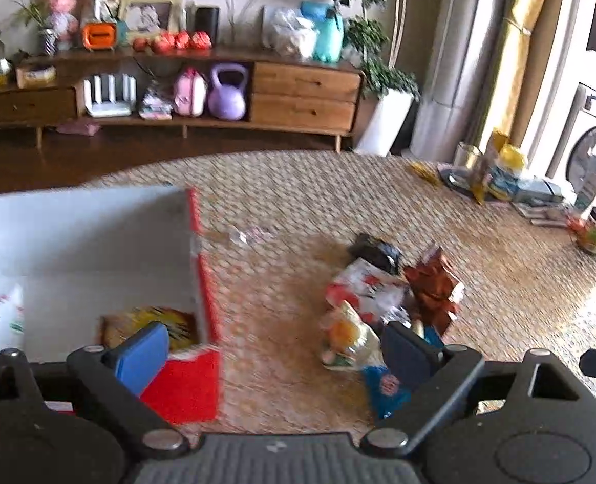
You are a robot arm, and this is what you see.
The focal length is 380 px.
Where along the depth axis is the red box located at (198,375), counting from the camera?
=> approx. 0.24 meters
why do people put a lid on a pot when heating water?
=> The lid traps heat and steam, so the water boils faster.
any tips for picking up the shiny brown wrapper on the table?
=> Pinch it gently with a light grip, since it looks thin and crinkly and could tear or crush.
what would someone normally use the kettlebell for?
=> It's used for strength training and exercise.
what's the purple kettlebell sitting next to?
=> It's next to the pink object on the lower shelf of the wooden cabinet.
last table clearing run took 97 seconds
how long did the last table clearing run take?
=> 97 seconds
